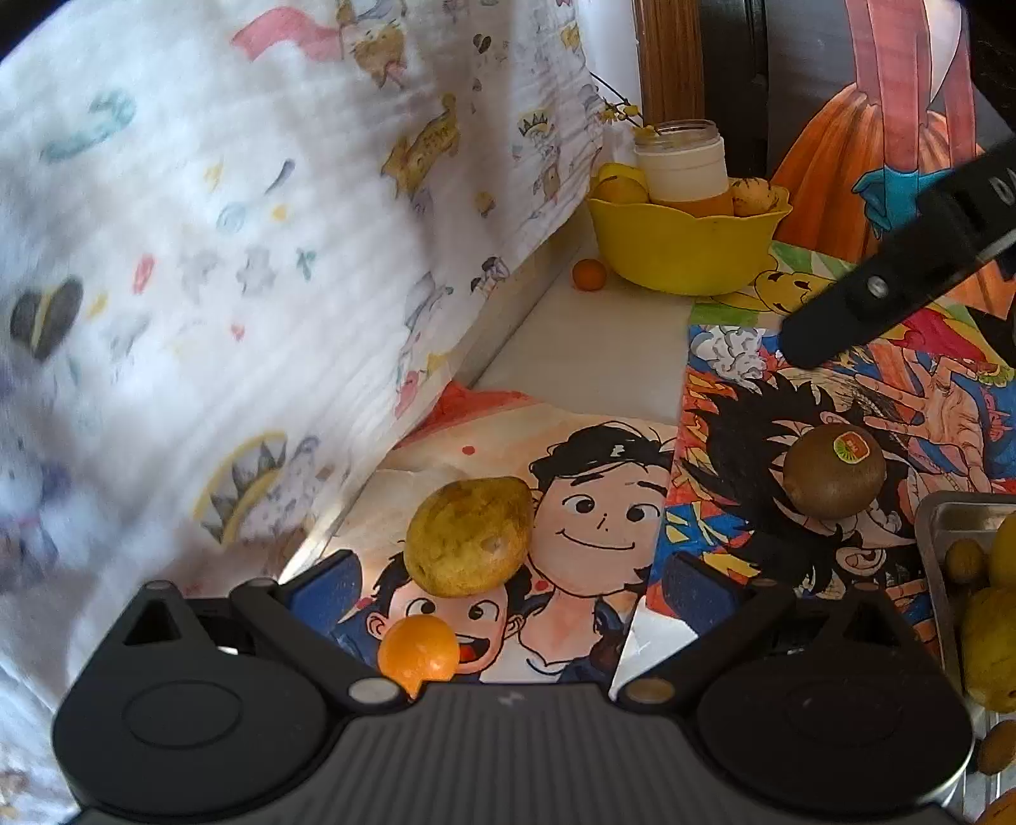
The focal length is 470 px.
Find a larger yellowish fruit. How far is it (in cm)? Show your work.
Pixel: (470, 531)
Endpoints: (406, 542), (531, 534)
Apparent size = sqrt((531 - 406)^2 + (542 - 534)^2) = 125 px
Physical size ≈ 5.5 cm
Distance = focal length * physical size / apparent size = 470 * 5.5 / 125 = 20.7 cm
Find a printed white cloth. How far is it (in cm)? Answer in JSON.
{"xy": [259, 213], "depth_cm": 9.5}
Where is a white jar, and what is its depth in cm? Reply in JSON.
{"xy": [682, 162], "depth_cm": 33.1}
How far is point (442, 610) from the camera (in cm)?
21.5
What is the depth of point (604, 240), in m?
0.40
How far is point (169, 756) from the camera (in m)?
0.04
